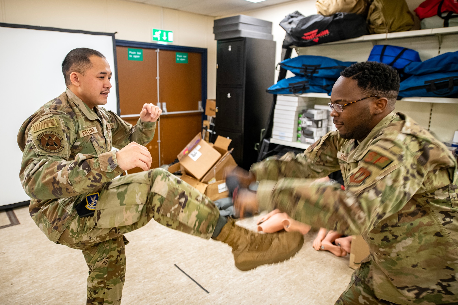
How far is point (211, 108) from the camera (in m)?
5.36
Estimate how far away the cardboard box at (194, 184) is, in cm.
394.3
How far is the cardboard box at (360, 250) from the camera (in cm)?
250.6
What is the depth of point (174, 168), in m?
4.25
